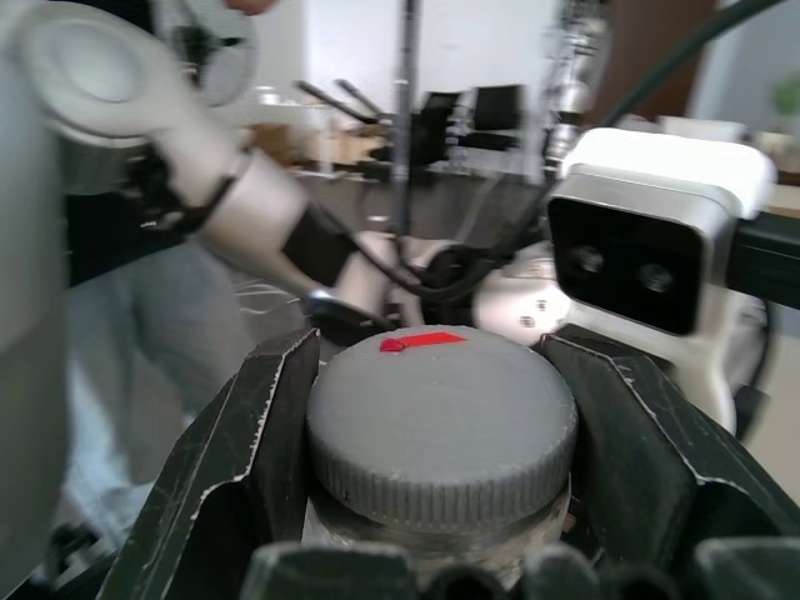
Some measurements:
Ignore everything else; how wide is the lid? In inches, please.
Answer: For the lid, the width is 1.6 inches.
